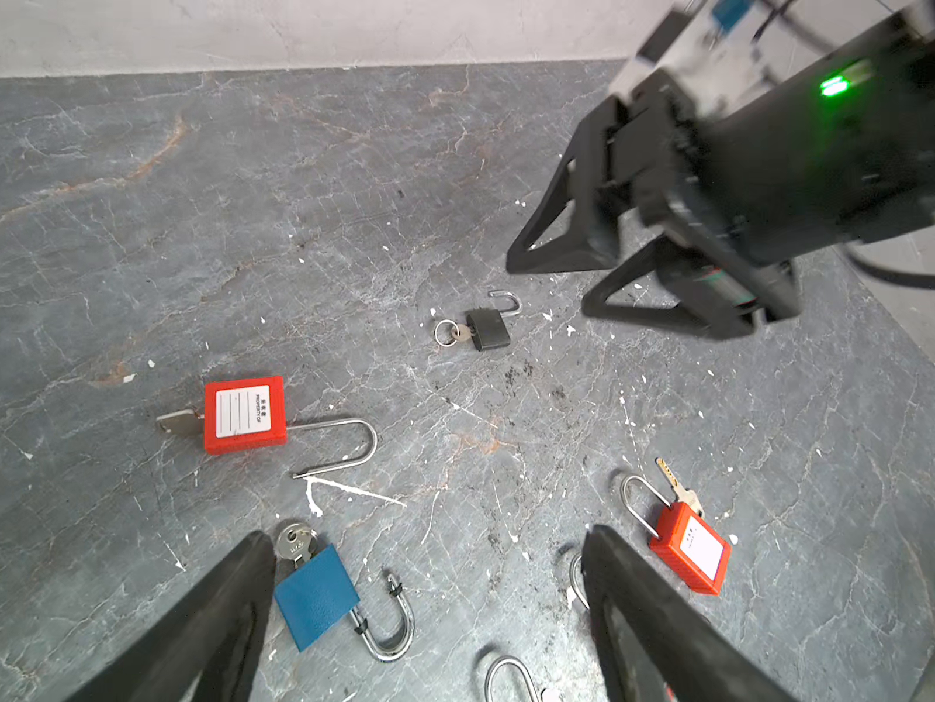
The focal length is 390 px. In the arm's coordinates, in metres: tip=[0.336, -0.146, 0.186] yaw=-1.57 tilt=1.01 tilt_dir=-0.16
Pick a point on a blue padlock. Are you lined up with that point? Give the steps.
Blue padlock: at (316, 598)
Where the gripper would land, going straight down: (356, 569)
Error right in the image: about -0.022 m
Error up in the image: about -0.013 m
Image right, in the arm's axes = (cos(yaw), sin(yaw)) = (cos(-1.57), sin(-1.57)) = (0.001, -1.000)
Image up, in the arm's axes = (-sin(yaw), cos(yaw)) = (1.000, 0.001)
Move = error right * image right + error up * image up = -0.022 * (0.001, -1.000) + (-0.013) * (1.000, 0.001) = (-0.013, 0.022) m
Goal = tip + move = (0.336, -0.146) + (-0.013, 0.022) = (0.323, -0.124) m
Length of the move = sqrt((-0.013)^2 + 0.022^2) = 0.026 m
Lined up (within 0.02 m)? 0.026 >= 0.02, so no
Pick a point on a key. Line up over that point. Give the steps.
Key: at (295, 543)
Where the gripper would land, going straight down: (356, 569)
Error right in the image: about -0.037 m
Error up in the image: about 0.013 m
Image right, in the arm's axes = (cos(yaw), sin(yaw)) = (cos(-1.57), sin(-1.57)) = (0.001, -1.000)
Image up, in the arm's axes = (-sin(yaw), cos(yaw)) = (1.000, 0.001)
Move = error right * image right + error up * image up = -0.037 * (0.001, -1.000) + 0.013 * (1.000, 0.001) = (0.013, 0.037) m
Goal = tip + move = (0.336, -0.146) + (0.013, 0.037) = (0.349, -0.109) m
Length of the move = sqrt(0.013^2 + 0.037^2) = 0.039 m
Lined up to begin with (within 0.02 m)? 0.039 >= 0.02, so no
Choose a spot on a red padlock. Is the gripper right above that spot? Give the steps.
Red padlock: at (245, 414)
Where the gripper would land, going straight down: (356, 569)
Error right in the image: about -0.076 m
Error up in the image: about 0.078 m
Image right, in the arm's axes = (cos(yaw), sin(yaw)) = (cos(-1.57), sin(-1.57)) = (0.001, -1.000)
Image up, in the arm's axes = (-sin(yaw), cos(yaw)) = (1.000, 0.001)
Move = error right * image right + error up * image up = -0.076 * (0.001, -1.000) + 0.078 * (1.000, 0.001) = (0.078, 0.076) m
Goal = tip + move = (0.336, -0.146) + (0.078, 0.076) = (0.414, -0.070) m
Length of the move = sqrt(0.078^2 + 0.076^2) = 0.109 m
Lined up (within 0.02 m)? 0.109 >= 0.02, so no
